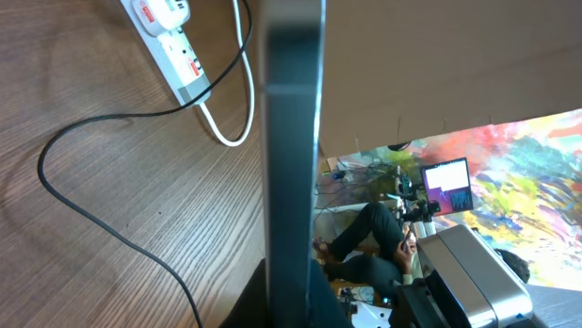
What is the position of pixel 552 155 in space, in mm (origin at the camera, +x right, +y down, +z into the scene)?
(1790, -61, 2067)

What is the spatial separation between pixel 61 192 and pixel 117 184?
56mm

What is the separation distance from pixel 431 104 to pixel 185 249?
65.9 centimetres

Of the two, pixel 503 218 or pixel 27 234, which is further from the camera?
pixel 503 218

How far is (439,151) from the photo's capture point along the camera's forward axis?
229.5 centimetres

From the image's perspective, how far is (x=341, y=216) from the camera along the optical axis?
7.823 feet

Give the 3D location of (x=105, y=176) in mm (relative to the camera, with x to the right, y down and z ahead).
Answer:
(-198, 14, 323)

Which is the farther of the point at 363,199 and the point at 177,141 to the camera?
the point at 363,199

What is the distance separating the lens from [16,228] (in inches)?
9.82

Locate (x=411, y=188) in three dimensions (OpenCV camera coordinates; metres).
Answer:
(0.912, 0.182, 2.310)

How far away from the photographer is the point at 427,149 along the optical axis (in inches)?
91.49

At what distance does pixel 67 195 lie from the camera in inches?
11.29

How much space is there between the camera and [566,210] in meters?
2.201

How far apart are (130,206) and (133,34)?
0.217 m

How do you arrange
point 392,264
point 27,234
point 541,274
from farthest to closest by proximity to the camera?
point 541,274, point 392,264, point 27,234

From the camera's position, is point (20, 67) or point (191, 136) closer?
point (20, 67)

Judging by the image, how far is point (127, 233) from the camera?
0.335 metres

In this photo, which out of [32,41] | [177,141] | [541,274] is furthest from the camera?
[541,274]

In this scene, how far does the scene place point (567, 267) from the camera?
237.6cm

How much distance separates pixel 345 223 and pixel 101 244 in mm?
2194

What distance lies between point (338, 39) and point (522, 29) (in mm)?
375

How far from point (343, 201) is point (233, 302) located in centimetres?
208.8

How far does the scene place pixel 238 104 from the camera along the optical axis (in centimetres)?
57.0
